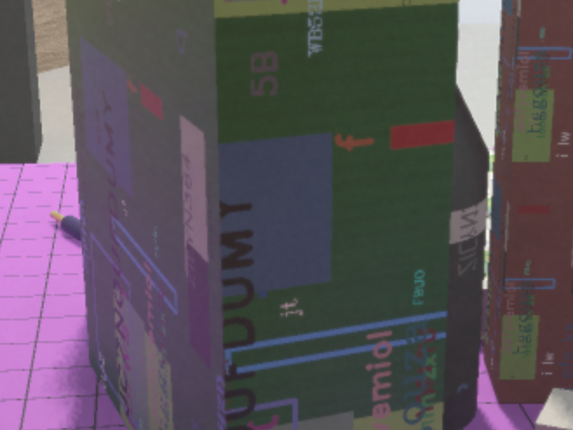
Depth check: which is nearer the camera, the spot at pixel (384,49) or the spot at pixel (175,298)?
Going with the spot at pixel (384,49).
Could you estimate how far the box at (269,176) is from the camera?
I'd say 310 mm.
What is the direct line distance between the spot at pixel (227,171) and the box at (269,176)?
approx 11 mm
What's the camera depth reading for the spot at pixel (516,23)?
Around 418 mm.
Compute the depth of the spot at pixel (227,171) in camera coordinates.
That's 306 mm.
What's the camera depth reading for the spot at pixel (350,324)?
The camera is 331 mm from the spot at pixel (350,324).
